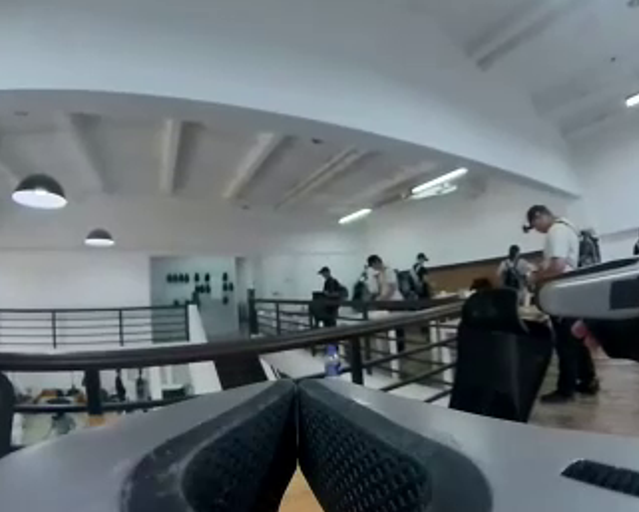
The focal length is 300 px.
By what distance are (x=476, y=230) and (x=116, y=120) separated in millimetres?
6484

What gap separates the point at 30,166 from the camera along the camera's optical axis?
12.337ft

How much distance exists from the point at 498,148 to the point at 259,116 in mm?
2516

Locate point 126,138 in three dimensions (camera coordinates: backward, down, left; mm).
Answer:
(-4064, -1892, 3120)

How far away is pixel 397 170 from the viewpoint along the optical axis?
5.712 m

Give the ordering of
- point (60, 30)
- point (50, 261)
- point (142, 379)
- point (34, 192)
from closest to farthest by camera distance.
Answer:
point (60, 30) < point (34, 192) < point (50, 261) < point (142, 379)

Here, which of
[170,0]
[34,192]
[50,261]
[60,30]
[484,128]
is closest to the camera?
[60,30]

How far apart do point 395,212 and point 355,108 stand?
5001 millimetres

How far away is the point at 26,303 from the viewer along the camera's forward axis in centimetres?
440.5

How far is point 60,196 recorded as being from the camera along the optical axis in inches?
87.95

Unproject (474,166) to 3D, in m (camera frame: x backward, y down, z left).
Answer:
(-2.576, -0.808, -1.450)

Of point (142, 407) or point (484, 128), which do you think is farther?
point (484, 128)

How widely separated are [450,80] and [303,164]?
3.381m

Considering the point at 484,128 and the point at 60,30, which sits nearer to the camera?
the point at 60,30

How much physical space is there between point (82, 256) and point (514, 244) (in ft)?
27.292

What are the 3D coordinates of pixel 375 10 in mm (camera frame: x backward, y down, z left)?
(-2191, -2173, -545)

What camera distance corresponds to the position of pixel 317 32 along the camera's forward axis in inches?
72.16

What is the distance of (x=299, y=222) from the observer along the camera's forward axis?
6667mm

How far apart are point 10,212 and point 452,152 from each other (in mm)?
7477

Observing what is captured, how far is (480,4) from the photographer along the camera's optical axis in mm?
2265

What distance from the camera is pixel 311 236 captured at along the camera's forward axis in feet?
21.785

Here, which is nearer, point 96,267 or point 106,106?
point 106,106

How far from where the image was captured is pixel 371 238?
6981mm
